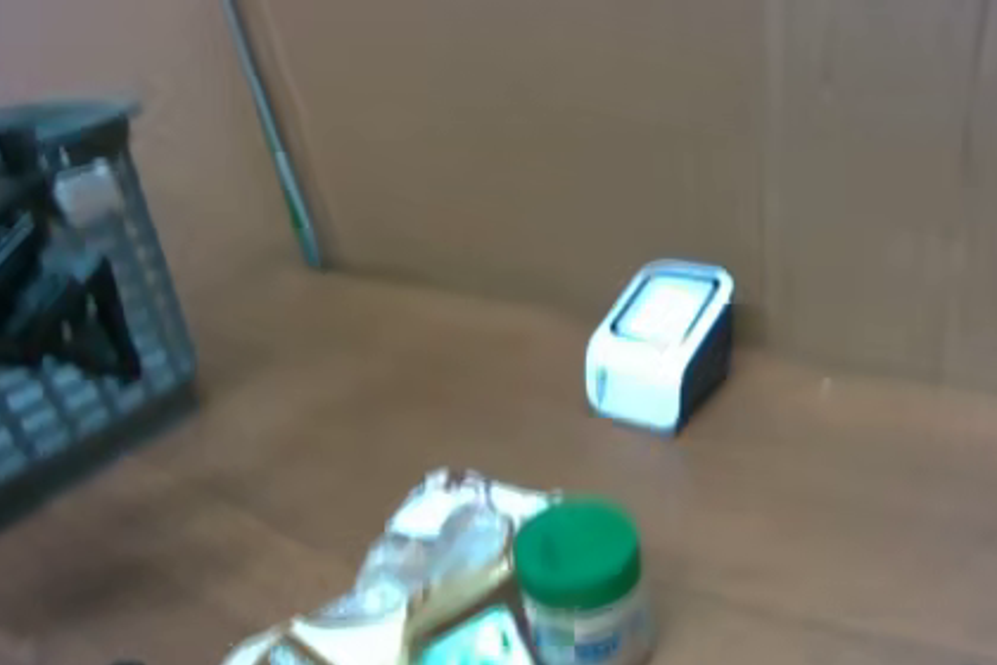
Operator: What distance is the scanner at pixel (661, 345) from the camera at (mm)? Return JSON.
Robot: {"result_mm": 597}
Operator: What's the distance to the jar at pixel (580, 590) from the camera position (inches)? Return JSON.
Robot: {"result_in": 14.9}
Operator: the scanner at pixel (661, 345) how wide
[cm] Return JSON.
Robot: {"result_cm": 11.3}
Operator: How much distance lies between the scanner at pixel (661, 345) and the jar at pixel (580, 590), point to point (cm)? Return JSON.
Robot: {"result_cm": 26.9}
